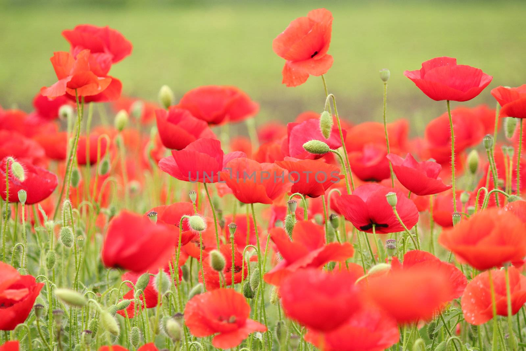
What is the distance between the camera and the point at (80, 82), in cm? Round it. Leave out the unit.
76
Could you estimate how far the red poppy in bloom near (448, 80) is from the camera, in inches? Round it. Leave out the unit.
27
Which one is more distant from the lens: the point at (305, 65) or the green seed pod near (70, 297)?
point at (305, 65)
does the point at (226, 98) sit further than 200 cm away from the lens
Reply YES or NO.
NO
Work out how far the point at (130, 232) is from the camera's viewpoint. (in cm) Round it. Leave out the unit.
55
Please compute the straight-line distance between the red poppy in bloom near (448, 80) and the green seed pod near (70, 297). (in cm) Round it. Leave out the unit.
36
